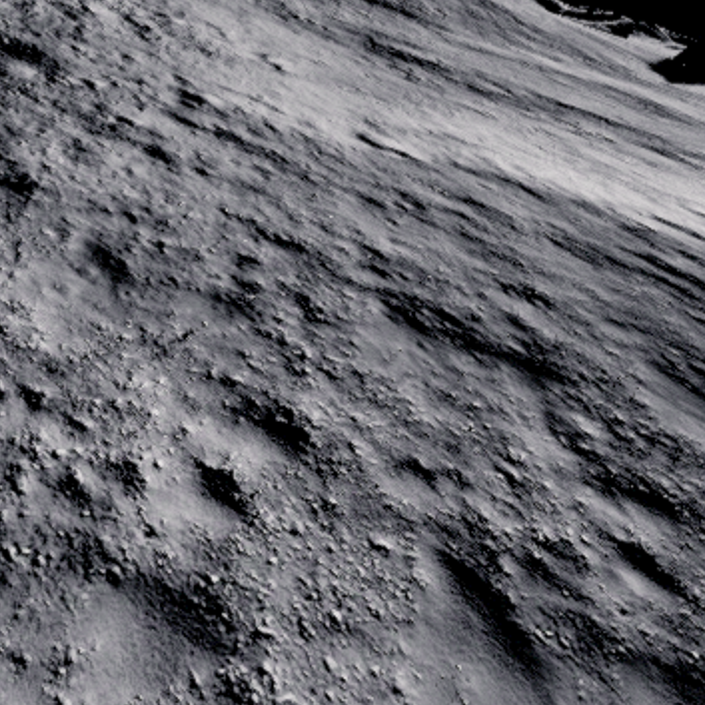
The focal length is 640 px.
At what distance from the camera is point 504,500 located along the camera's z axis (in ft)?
21.7

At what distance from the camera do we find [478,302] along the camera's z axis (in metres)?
9.95

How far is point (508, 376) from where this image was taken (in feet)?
28.0

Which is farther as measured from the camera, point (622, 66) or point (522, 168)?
point (622, 66)

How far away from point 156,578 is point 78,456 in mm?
1331

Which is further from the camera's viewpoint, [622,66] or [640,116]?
[622,66]

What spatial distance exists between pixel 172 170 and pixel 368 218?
3.62 m

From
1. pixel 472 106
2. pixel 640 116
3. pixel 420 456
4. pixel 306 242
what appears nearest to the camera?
pixel 420 456

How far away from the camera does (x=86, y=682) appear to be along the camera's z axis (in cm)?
407

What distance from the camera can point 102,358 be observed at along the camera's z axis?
645cm

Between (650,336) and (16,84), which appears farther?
(16,84)

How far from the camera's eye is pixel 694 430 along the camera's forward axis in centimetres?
882

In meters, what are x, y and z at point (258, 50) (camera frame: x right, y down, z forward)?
(-3.56, -11.41, 23.02)

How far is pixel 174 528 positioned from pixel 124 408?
1.44 m

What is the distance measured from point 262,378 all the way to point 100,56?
45.7 ft

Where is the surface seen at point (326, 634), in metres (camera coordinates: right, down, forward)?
(-0.21, 2.04, 4.86)

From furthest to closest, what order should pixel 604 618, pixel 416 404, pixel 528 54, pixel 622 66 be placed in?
pixel 622 66 > pixel 528 54 > pixel 416 404 > pixel 604 618

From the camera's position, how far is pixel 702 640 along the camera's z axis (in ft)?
19.8

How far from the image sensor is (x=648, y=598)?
6.21 metres

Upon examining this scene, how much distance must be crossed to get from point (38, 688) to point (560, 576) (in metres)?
4.31

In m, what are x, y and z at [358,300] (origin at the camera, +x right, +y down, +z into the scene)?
(0.06, -0.76, 8.92)

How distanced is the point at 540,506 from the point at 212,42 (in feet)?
69.0

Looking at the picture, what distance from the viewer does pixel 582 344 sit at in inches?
387
